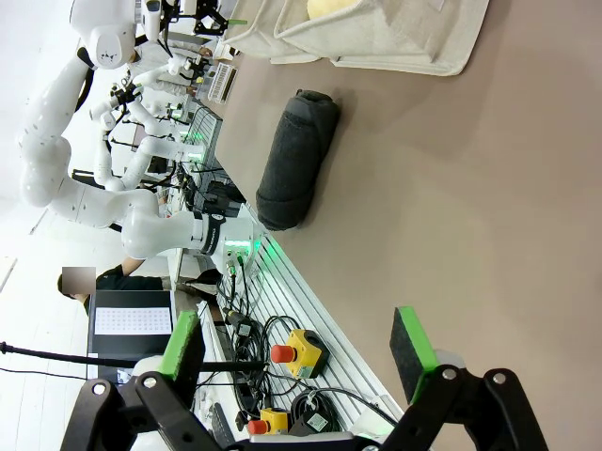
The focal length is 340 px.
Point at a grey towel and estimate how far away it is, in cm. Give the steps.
Position in the image: (296, 158)
Edge pixels: (272, 229), (318, 92)
Apparent span = √((318 − 272)² + (229 − 92)²) = 145 px
Actual span ≈ 21.2 cm
Distance = focal length × actual span / apparent span = 340 × 21.2 / 145 = 49.7 cm
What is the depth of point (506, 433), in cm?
7.6
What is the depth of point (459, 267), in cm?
28.0
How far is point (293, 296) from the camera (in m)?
0.799
